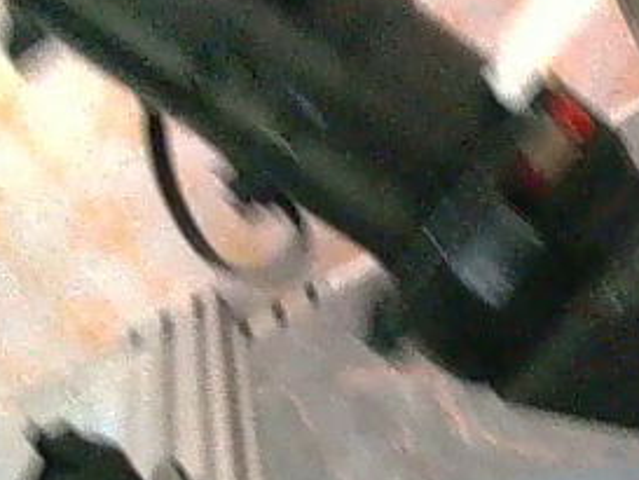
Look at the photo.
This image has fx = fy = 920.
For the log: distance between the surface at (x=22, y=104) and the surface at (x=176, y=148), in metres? 0.105 metres
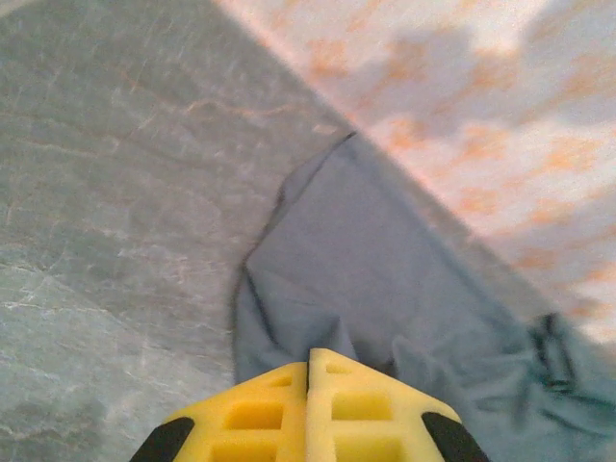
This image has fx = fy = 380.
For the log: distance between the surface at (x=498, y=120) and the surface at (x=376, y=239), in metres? 0.200 metres
